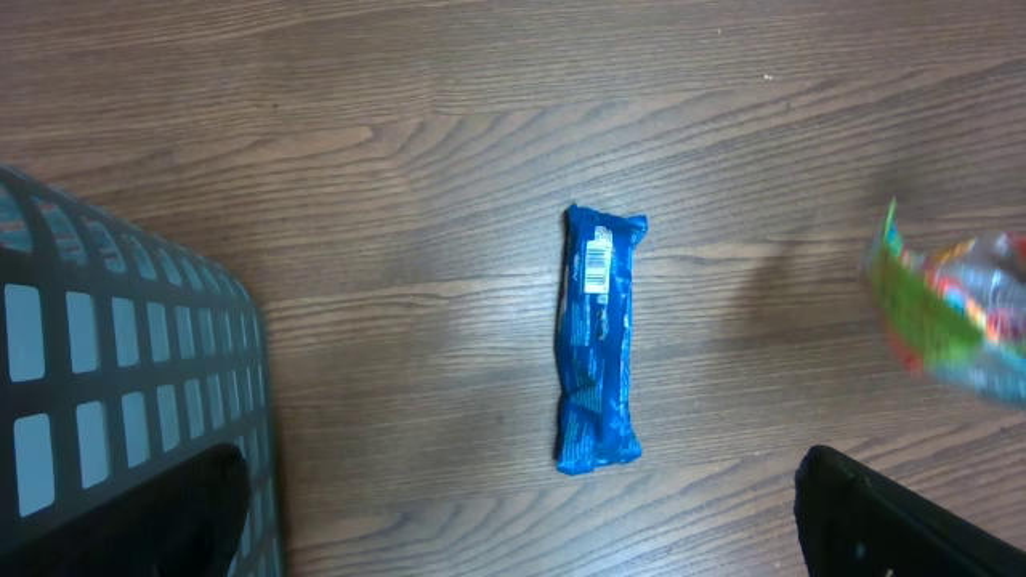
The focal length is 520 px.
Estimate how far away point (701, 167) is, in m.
0.405
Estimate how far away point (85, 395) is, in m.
0.167
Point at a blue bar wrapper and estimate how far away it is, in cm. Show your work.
Position in the image: (597, 441)
Opposite edges: (596, 466), (603, 213)
Size in pixels = √((603 - 596)² + (466 - 213)²) = 253 px
Actual size ≈ 18.1 cm
Distance = focal length × actual size / size in pixels = 520 × 18.1 / 253 = 37.2 cm
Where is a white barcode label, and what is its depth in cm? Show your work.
Position in the image: (597, 247)
Opposite edges: (595, 292), (600, 228)
Size in pixels = √((600 - 595)² + (292 - 228)²) = 64 px
Actual size ≈ 4.6 cm
Distance = focal length × actual size / size in pixels = 520 × 4.6 / 64 = 37.4 cm
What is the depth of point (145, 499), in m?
0.068
